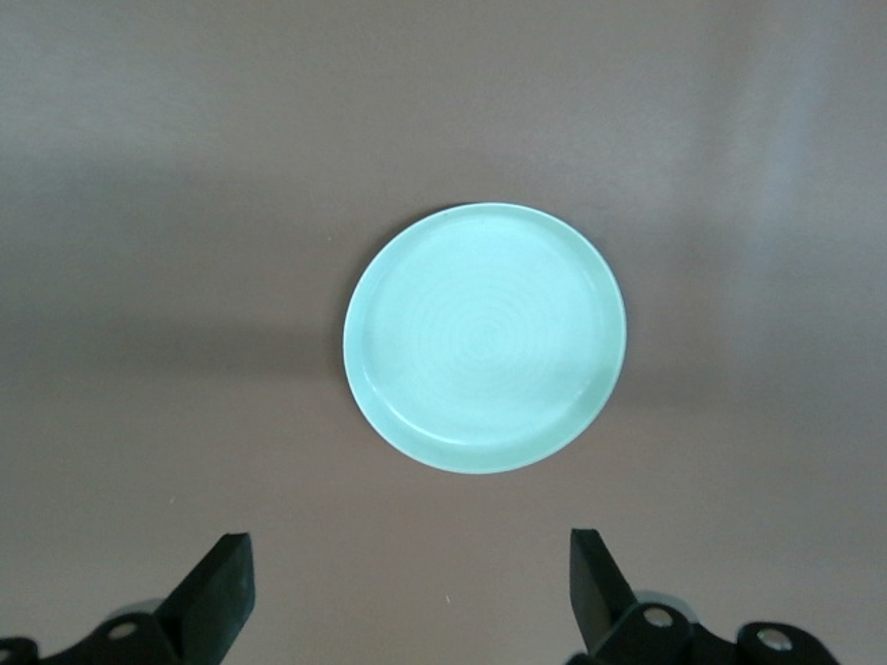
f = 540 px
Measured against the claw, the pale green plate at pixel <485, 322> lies right.
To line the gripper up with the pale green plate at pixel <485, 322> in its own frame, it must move 0.056 meters up.
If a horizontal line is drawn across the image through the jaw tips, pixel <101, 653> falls below it.
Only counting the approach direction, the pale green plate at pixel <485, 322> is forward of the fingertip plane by 0.203 meters.
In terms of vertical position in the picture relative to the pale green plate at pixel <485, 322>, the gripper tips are further down.
